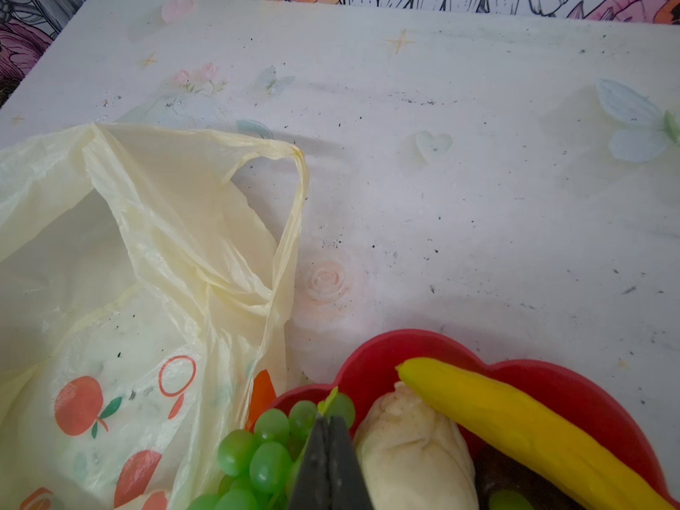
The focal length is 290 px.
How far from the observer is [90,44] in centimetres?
42.0

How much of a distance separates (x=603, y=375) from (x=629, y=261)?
0.083 meters

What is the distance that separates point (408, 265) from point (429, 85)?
18.6cm

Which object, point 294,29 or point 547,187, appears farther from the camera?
point 294,29

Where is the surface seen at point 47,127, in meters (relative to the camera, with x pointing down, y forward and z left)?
(-0.157, 0.368, 0.385)

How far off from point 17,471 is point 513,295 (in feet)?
1.386

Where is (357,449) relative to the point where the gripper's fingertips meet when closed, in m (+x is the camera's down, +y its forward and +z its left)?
(0.043, 0.058, -0.014)

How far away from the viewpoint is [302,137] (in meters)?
0.303

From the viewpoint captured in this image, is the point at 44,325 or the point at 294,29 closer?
the point at 44,325

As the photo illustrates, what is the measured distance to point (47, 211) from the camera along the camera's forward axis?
6.52 inches

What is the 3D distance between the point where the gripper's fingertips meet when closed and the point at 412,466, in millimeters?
71

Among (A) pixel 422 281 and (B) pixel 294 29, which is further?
(B) pixel 294 29

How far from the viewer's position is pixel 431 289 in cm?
23.0

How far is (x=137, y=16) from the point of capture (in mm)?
427

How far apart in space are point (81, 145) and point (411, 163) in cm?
24.2

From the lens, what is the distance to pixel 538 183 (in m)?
0.252

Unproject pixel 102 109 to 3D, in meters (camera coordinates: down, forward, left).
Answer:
(-0.175, 0.365, 0.306)

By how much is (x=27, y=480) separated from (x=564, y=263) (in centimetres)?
45.7

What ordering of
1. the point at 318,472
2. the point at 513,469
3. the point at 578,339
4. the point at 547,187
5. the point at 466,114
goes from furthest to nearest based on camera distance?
the point at 466,114 > the point at 547,187 > the point at 578,339 > the point at 513,469 > the point at 318,472

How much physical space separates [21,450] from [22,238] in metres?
0.189

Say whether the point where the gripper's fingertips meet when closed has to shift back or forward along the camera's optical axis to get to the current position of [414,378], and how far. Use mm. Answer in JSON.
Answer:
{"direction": "forward", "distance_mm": 50}

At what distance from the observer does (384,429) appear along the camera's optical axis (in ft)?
0.475

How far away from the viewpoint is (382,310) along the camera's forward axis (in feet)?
0.750

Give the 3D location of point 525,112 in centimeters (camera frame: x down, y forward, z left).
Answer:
(-12.2, 27.9, -17.0)

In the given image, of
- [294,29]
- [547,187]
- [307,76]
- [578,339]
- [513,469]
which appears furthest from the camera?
[294,29]

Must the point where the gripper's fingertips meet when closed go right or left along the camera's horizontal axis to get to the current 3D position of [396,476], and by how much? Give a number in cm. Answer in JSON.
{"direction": "right", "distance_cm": 3.2}

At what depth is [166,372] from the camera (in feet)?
0.756
